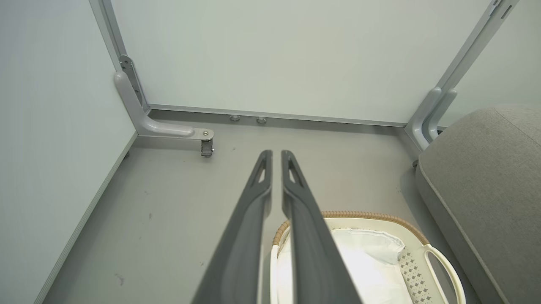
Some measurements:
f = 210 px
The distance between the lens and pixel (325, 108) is 71 centimeters.
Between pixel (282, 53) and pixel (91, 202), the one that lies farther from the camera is pixel (282, 53).
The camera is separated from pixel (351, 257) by 43 centimeters.
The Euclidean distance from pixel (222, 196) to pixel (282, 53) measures 43 centimeters.
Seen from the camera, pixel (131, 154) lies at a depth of 61 centimeters.
